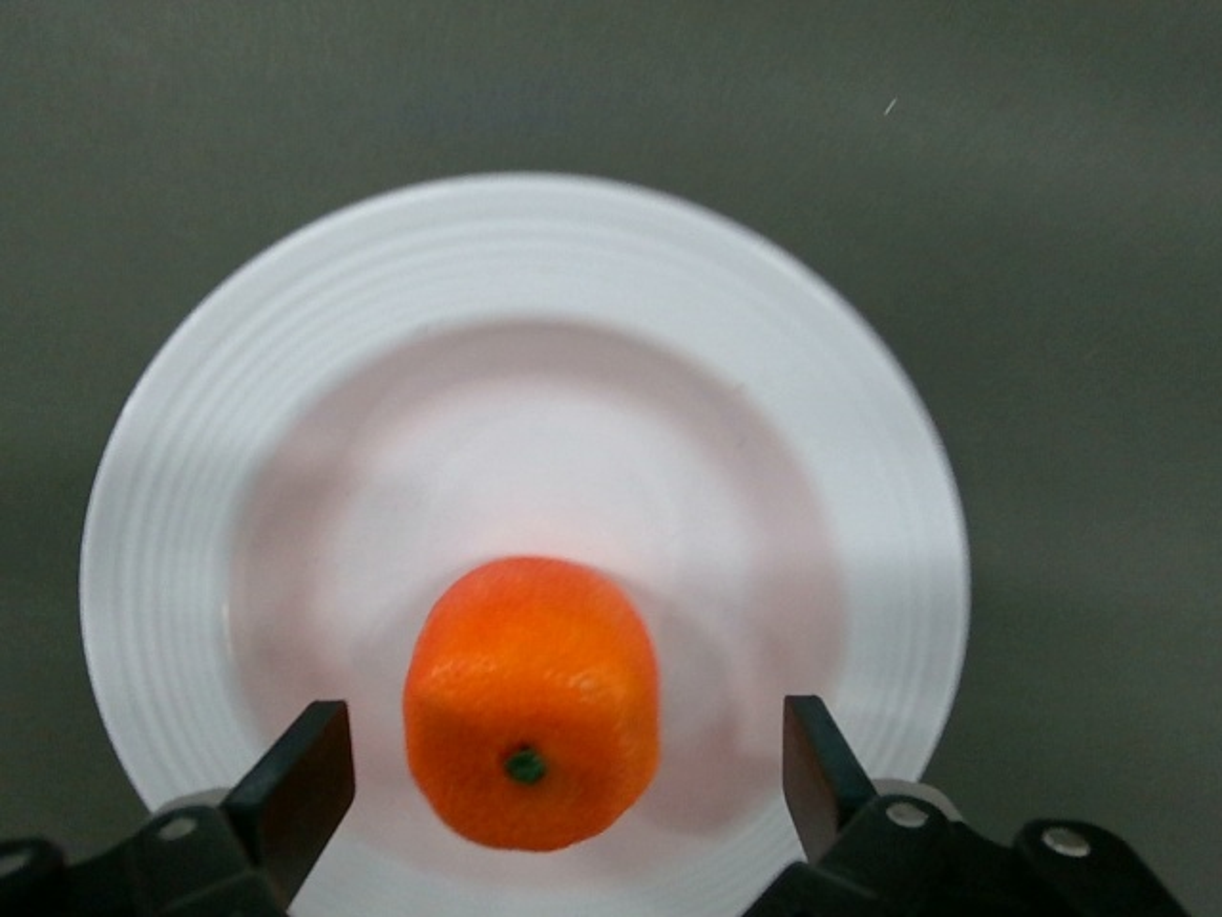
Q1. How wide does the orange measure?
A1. I'd say 57mm.

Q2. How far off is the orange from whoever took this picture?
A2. About 156mm from the camera.

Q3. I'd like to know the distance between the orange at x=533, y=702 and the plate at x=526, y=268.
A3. Approximately 97mm.

